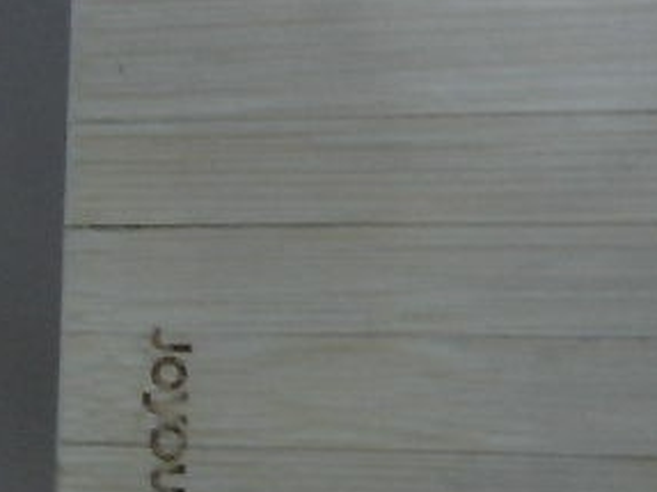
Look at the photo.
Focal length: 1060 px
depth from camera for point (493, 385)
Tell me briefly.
22.1 centimetres or so.

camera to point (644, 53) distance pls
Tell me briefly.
Depth: 22.5 centimetres.

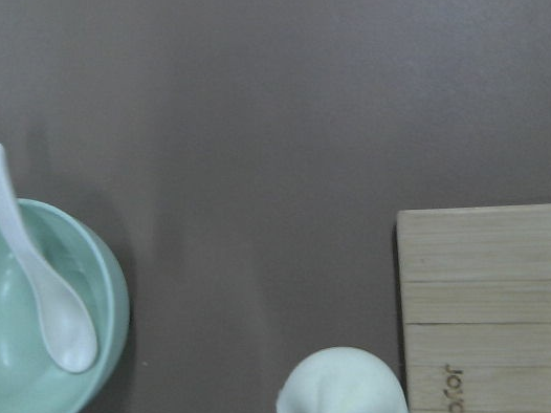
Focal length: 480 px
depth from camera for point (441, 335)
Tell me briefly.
27.0 centimetres or so.

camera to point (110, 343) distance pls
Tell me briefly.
Depth: 27.4 centimetres.

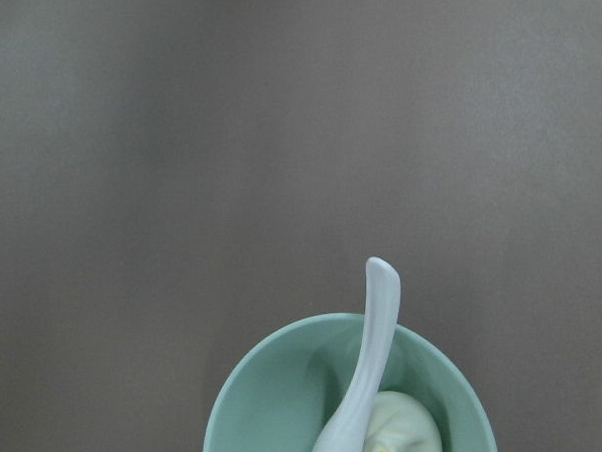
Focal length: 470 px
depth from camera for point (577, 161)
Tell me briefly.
29.8 centimetres or so.

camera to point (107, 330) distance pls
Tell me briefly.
Depth: 30.4 centimetres.

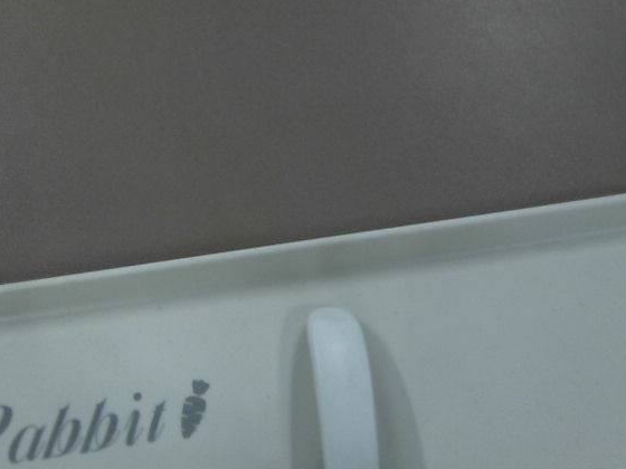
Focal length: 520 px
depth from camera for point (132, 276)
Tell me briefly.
16.8 centimetres or so.

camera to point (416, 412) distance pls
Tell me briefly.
Depth: 16.0 centimetres.

